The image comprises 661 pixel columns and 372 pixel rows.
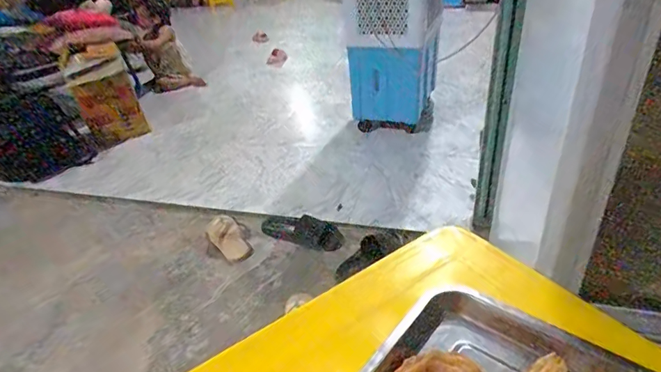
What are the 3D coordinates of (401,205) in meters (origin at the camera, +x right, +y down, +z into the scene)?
(0.250, 0.070, 1.501)

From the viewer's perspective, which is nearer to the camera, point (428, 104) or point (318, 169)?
point (318, 169)

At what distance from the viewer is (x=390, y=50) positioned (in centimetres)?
173.6

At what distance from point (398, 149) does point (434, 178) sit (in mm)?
270

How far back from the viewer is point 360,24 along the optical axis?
1.69 metres

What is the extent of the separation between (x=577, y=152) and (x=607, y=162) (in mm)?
32

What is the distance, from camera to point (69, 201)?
1.61m

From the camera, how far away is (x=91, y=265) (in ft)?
4.44

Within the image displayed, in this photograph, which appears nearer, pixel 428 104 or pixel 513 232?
pixel 513 232

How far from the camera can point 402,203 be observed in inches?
59.46

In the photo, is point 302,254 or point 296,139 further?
point 296,139

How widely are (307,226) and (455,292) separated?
968 millimetres

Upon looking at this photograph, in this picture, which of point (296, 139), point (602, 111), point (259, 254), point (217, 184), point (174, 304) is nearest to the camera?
point (602, 111)

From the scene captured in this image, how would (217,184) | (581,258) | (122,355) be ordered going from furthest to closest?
(217,184)
(122,355)
(581,258)

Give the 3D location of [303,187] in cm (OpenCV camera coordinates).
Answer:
(-10.7, 0.7, 169.2)

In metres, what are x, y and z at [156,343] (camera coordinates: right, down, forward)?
(-0.458, 0.414, 1.115)

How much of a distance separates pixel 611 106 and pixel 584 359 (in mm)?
257

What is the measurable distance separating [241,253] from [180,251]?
0.27 metres

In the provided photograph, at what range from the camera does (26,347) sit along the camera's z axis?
1079 millimetres

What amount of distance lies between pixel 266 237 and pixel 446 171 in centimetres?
75.2

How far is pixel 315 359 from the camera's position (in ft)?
1.45

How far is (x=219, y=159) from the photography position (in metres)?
1.85

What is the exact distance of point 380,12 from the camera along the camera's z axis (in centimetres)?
163.0
